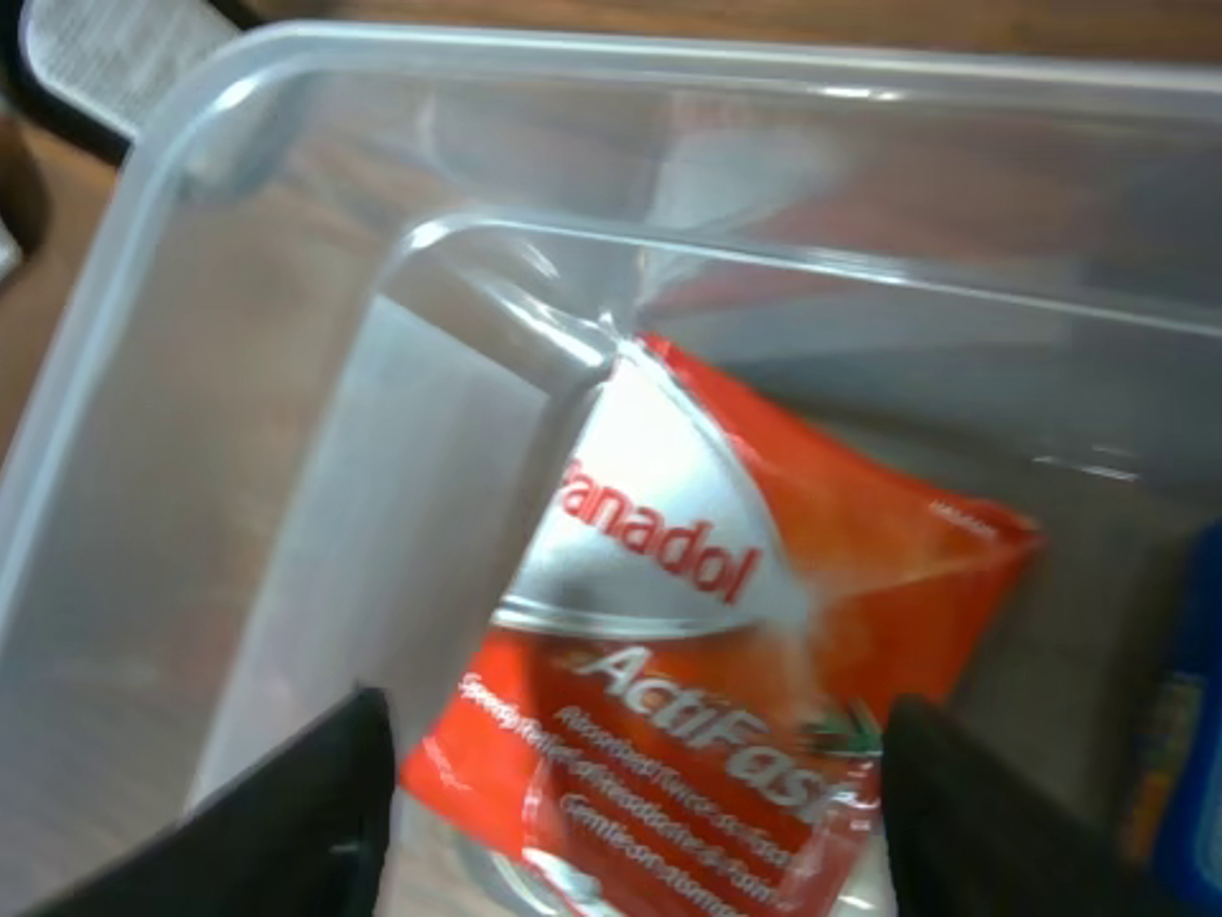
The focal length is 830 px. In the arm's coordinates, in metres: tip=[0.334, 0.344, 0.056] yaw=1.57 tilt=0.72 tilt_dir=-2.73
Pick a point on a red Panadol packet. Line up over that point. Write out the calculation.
Red Panadol packet: at (759, 587)
Spot straight below the gripper: (676, 743)
Error right in the image ~ 0.012 m
Error up in the image ~ 0.020 m
Image right, in the arm's axes = (cos(yaw), sin(yaw)) = (cos(1.57), sin(1.57)) = (0.001, 1.000)
Image up, in the arm's axes = (-sin(yaw), cos(yaw)) = (-1.000, 0.001)
Move = error right * image right + error up * image up = 0.012 * (0.001, 1.000) + 0.020 * (-1.000, 0.001) = (-0.020, 0.012) m
Target = tip + move = (0.334, 0.344) + (-0.020, 0.012) = (0.314, 0.356) m
Distance to move = sqrt((-0.020)**2 + 0.012**2) = 0.023 m
Lined up before the move (within 0.02 m)? 0.023 >= 0.02, so no
